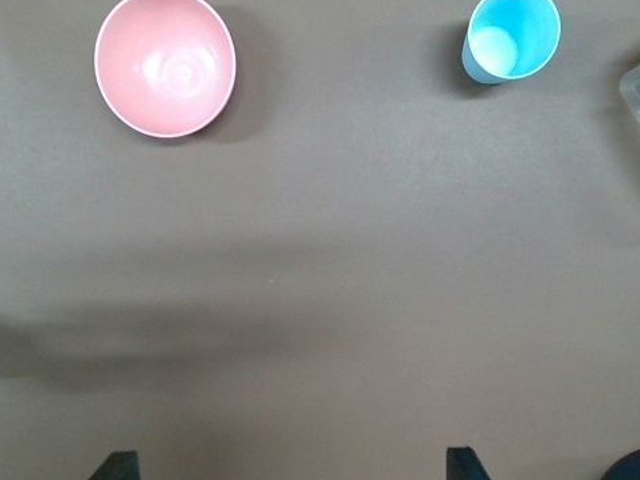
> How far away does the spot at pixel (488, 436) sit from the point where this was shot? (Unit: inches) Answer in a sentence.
The camera depth at the spot at pixel (488, 436) is 22.2 inches.
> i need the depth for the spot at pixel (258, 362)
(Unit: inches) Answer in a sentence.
Seen from the camera, the spot at pixel (258, 362) lies at a depth of 22.5 inches.
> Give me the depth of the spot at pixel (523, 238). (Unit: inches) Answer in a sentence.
From where the picture was taken, the spot at pixel (523, 238) is about 21.1 inches away.
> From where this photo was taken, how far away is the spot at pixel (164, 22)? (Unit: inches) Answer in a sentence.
From the viewpoint of this photo, the spot at pixel (164, 22) is 20.2 inches away.
